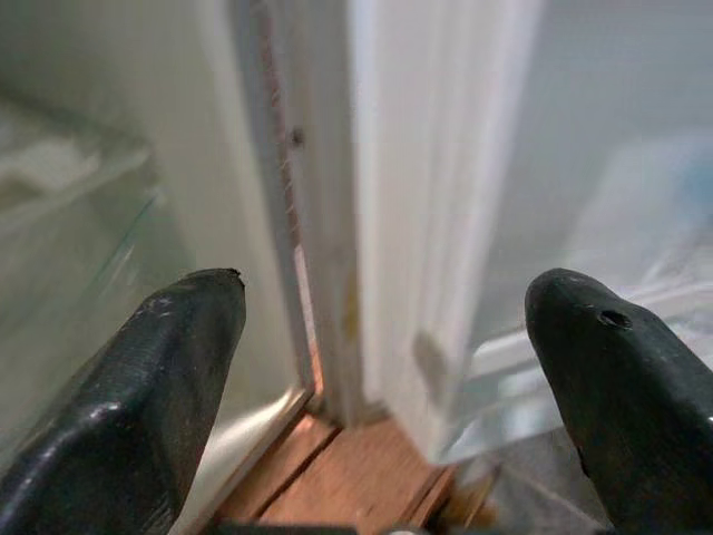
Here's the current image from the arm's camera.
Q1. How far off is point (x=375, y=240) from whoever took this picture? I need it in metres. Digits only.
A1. 0.214

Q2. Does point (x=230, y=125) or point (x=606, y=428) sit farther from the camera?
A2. point (x=230, y=125)

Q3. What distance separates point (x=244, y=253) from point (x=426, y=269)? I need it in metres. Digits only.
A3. 0.130

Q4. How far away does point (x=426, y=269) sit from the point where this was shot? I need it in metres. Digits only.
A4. 0.187

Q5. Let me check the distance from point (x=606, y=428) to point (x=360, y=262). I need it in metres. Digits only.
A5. 0.173

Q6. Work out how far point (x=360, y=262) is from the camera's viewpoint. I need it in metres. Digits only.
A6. 0.239

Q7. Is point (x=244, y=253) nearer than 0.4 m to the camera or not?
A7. Yep.

